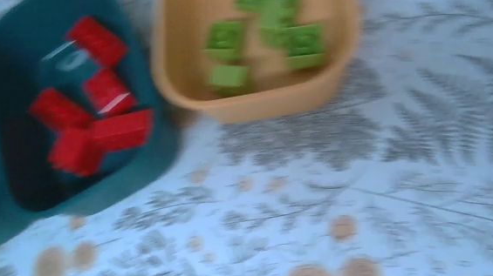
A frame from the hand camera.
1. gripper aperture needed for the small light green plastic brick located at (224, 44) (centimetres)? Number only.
3.4
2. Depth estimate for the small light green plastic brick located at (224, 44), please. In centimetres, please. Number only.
32.2
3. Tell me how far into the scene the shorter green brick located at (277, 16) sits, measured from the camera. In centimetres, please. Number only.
30.3
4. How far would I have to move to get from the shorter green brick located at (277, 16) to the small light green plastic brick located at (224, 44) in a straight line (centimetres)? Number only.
5.5
